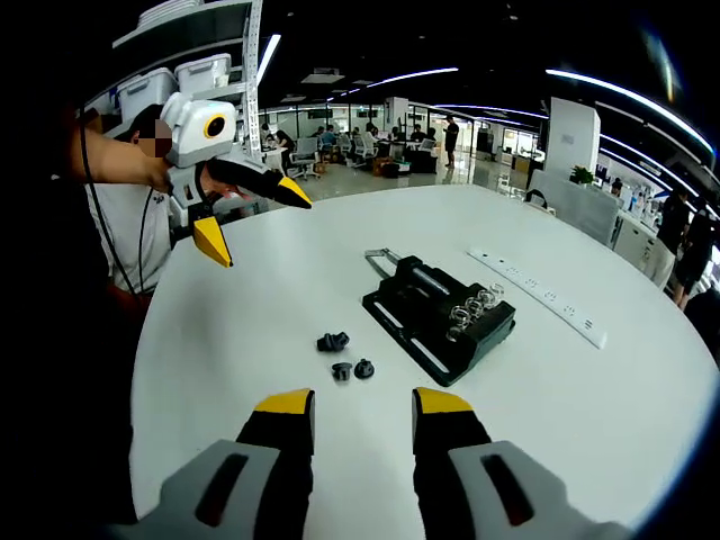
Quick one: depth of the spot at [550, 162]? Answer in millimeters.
2821 mm
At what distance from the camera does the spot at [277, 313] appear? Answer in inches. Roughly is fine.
11 in
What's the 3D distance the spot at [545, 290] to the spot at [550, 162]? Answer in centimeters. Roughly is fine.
440 cm
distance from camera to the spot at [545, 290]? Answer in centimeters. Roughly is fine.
31 cm
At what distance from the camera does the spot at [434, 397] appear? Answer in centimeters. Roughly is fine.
9 cm
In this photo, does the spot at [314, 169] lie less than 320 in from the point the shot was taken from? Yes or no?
yes
